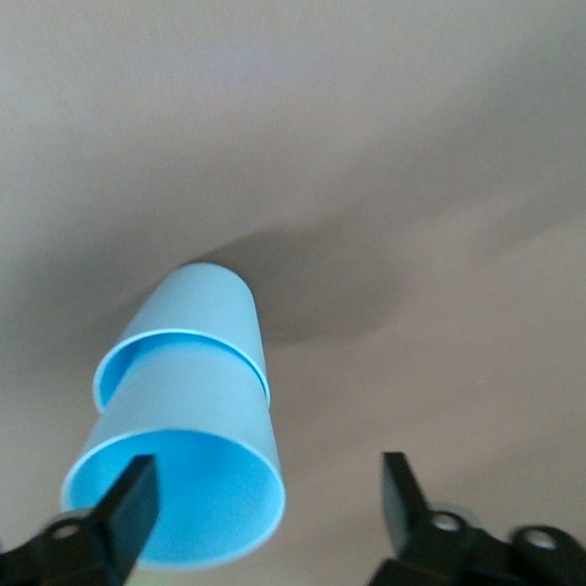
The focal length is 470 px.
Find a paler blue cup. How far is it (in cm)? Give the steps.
Position in the image: (182, 393)
Opposite edges: (92, 432), (269, 405)
Span in the image = √((269 - 92)² + (432 - 405)²) = 179 px
True span ≈ 6.6 cm
Distance from the camera = focal length · true span / span in the image = 470 · 6.6 / 179 = 17.3 cm
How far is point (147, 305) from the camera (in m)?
0.240
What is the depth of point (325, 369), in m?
0.319
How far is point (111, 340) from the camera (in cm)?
29.9
